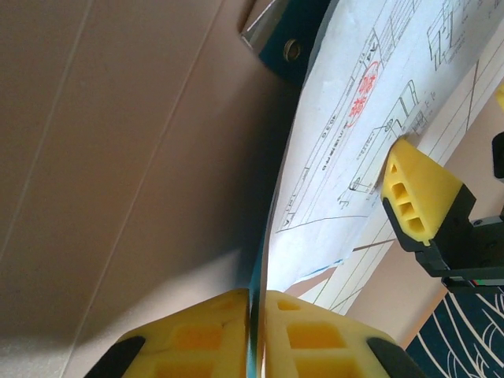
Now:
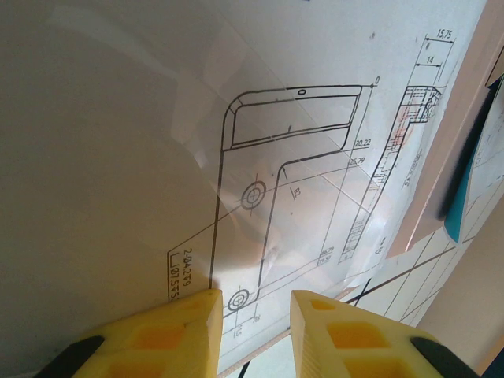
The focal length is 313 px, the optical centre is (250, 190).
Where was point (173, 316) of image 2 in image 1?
on the gripper
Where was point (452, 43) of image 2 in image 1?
out of view
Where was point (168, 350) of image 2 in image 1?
on the gripper
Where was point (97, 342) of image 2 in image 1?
on the gripper
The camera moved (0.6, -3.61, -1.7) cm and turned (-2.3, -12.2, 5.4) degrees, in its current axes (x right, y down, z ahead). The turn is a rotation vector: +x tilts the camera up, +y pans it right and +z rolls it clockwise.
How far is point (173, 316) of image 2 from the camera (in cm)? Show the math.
In image 1: it moves with the camera, so can't triangulate
Estimated depth ≈ 7.3 cm
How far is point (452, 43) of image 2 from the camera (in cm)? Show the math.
In image 1: out of view, so can't triangulate
Estimated depth ≈ 11.3 cm
